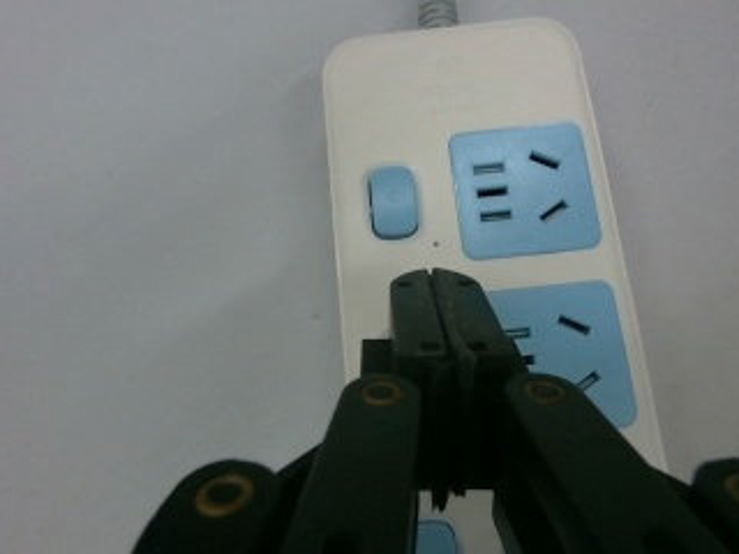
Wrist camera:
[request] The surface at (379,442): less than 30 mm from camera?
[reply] no
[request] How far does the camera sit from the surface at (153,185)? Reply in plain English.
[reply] In this image, the depth of the surface at (153,185) is roughly 166 mm.
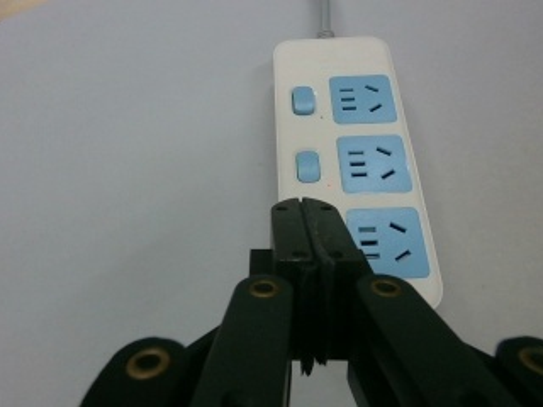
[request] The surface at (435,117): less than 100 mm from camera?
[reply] no
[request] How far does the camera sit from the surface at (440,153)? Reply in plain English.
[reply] In this image, the depth of the surface at (440,153) is roughly 223 mm.
